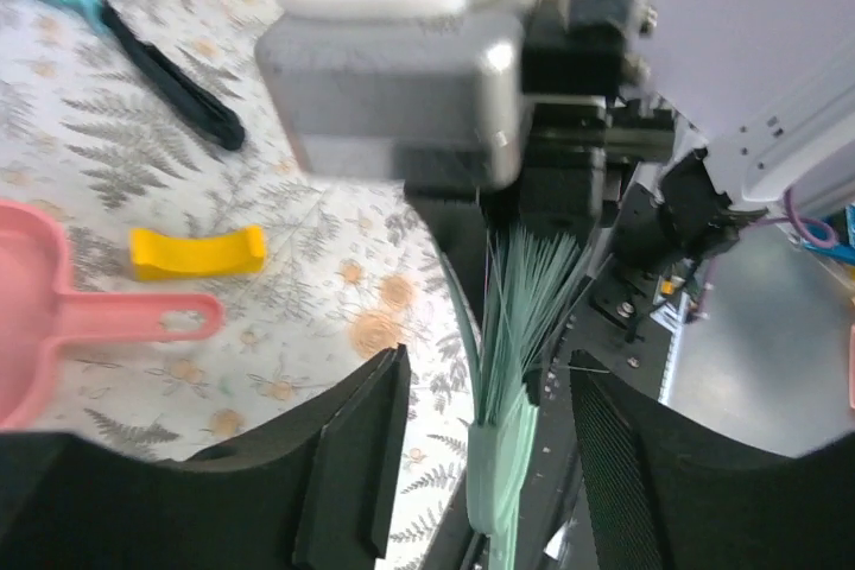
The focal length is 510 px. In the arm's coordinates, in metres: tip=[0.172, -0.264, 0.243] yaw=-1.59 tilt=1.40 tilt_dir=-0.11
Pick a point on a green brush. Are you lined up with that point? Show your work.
Green brush: pixel (531, 282)
Where the gripper would land if it went straight down: (471, 365)
Error right in the picture ≈ 0.009 m
Error up in the picture ≈ 0.021 m
Picture right, in the arm's axes = (cos(yaw), sin(yaw)) = (cos(-1.59), sin(-1.59)) = (-0.019, -1.000)
Picture up, in the arm's axes = (-sin(yaw), cos(yaw)) = (1.000, -0.019)
Move = error right · picture right + error up · picture up = 0.009 · (-0.019, -1.000) + 0.021 · (1.000, -0.019) = (0.021, -0.009) m
New position = tip + move = (0.172, -0.264) + (0.021, -0.009) = (0.193, -0.273) m
Length of the move = √(0.021² + (-0.009)²) = 0.023 m
Lined up (within 0.02 m)? 0.023 ≥ 0.02, so no
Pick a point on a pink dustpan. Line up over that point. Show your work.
Pink dustpan: pixel (45, 315)
Where the gripper would land if it went straight down: (471, 365)
Error right in the picture ≈ -0.170 m
Error up in the picture ≈ 0.072 m
Picture right, in the arm's axes = (cos(yaw), sin(yaw)) = (cos(-1.59), sin(-1.59)) = (-0.019, -1.000)
Picture up, in the arm's axes = (-sin(yaw), cos(yaw)) = (1.000, -0.019)
Move = error right · picture right + error up · picture up = -0.170 · (-0.019, -1.000) + 0.072 · (1.000, -0.019) = (0.075, 0.169) m
New position = tip + move = (0.172, -0.264) + (0.075, 0.169) = (0.247, -0.095) m
Length of the move = √(0.075² + 0.169²) = 0.185 m
Lined up before moving (within 0.02 m)? 0.185 ≥ 0.02, so no
